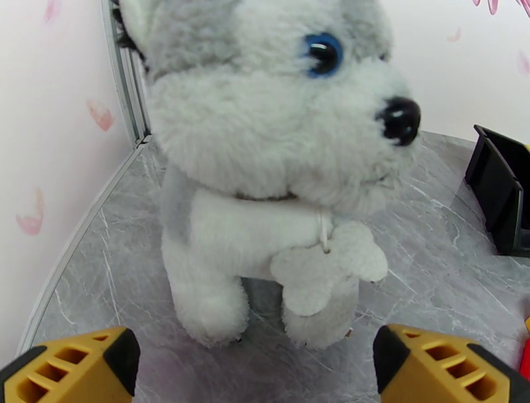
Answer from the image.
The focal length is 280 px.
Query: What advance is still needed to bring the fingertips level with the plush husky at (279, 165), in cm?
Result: 2.4 centimeters
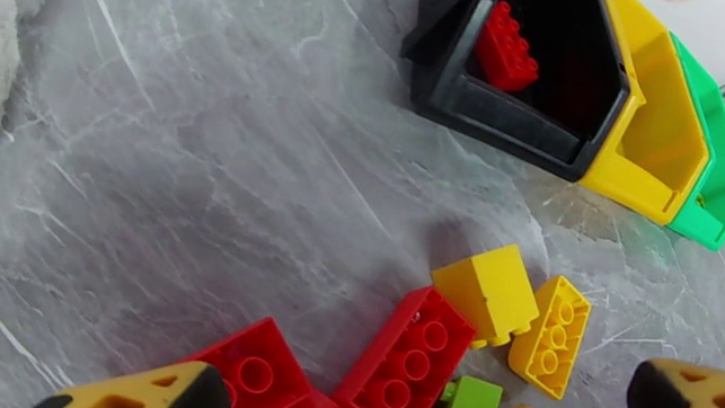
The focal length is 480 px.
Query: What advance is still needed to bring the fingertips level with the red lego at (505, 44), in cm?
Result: 24.5 centimeters
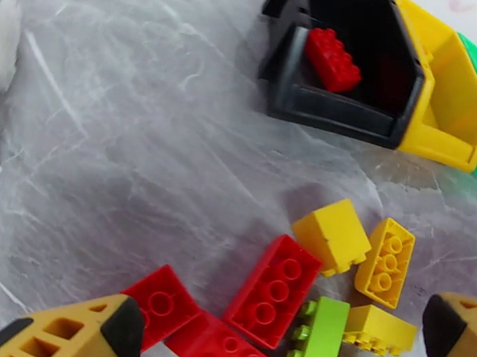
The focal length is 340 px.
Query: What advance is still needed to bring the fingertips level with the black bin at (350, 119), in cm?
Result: 17.8 centimeters
